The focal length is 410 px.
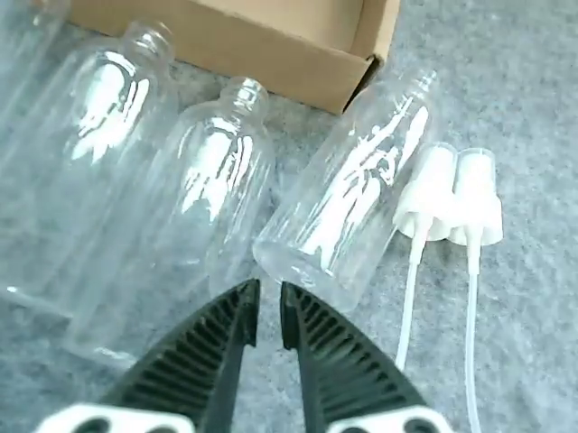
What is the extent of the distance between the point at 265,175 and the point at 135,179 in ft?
0.167

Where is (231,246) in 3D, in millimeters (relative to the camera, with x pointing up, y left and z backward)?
(-12, 26, -159)

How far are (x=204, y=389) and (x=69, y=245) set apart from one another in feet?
0.296

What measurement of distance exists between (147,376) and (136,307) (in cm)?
6.4

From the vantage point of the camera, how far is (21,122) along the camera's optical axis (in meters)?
0.155

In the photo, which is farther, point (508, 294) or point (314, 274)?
point (508, 294)

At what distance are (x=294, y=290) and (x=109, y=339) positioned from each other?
68 mm

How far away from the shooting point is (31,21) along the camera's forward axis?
0.169 metres

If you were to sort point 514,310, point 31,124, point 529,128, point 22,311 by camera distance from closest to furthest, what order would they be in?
point 22,311, point 31,124, point 514,310, point 529,128

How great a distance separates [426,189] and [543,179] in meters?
0.083

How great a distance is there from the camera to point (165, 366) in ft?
0.290

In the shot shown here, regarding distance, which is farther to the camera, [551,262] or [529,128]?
[529,128]

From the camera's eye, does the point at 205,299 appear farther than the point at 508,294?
No

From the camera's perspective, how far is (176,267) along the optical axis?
15.1 cm

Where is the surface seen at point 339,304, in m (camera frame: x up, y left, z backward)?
(-0.035, -0.016, -0.161)

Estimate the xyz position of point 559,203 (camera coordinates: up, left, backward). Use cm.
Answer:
(0.7, -13.0, -20.4)

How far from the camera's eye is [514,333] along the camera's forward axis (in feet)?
0.573

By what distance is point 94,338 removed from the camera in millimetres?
137

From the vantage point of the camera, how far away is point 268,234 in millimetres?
162

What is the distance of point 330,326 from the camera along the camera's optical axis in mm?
103

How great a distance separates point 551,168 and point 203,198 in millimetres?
176

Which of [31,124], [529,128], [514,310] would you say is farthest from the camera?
[529,128]

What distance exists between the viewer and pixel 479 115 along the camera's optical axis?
0.693ft
